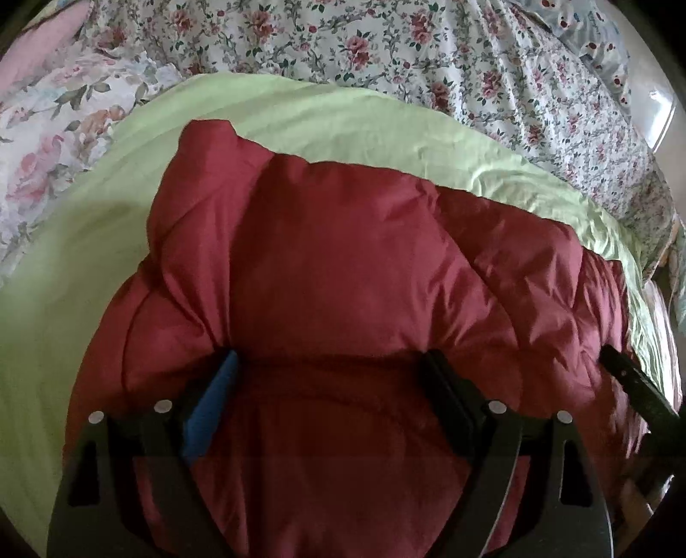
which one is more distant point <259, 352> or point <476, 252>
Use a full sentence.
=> Given point <259, 352> and point <476, 252>, the farther one from the lens is point <476, 252>.
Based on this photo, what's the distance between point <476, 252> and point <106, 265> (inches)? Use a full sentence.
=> The vector from point <476, 252> to point <106, 265> has a length of 10.8 inches.
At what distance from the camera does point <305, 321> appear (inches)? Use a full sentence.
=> Judging by eye, point <305, 321> is 3.9 inches from the camera.
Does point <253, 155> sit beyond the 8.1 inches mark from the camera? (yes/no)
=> No
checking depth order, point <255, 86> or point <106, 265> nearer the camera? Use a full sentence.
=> From the camera's viewpoint, the closer of point <255, 86> and point <106, 265> is point <106, 265>.
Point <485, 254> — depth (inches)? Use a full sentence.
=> The depth of point <485, 254> is 4.8 inches.
